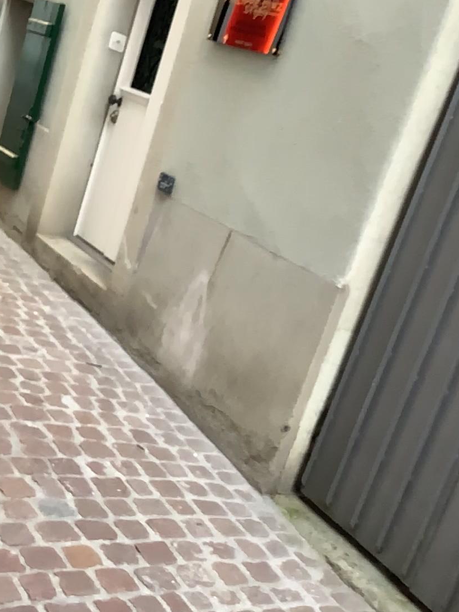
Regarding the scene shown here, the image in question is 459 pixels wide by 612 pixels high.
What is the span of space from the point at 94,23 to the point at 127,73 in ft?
1.01

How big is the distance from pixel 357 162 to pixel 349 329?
549 millimetres

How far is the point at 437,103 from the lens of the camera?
2.82 meters

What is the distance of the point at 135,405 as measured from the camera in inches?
134

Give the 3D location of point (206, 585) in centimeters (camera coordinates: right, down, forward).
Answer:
(-6, 75, 239)

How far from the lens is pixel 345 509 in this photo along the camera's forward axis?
9.44ft

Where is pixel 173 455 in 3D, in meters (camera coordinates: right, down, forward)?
(-0.20, 0.52, 3.12)

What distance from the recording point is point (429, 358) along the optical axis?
2.71 meters

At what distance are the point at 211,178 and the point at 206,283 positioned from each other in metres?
0.43

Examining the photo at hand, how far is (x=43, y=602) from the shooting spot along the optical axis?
2061mm

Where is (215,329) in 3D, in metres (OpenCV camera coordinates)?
(-0.05, 0.09, 3.43)

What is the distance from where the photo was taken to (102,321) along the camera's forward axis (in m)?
4.19

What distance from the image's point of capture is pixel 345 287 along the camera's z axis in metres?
2.90

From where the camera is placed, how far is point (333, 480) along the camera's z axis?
116 inches

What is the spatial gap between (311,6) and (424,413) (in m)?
1.54

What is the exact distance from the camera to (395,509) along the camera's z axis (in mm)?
2699
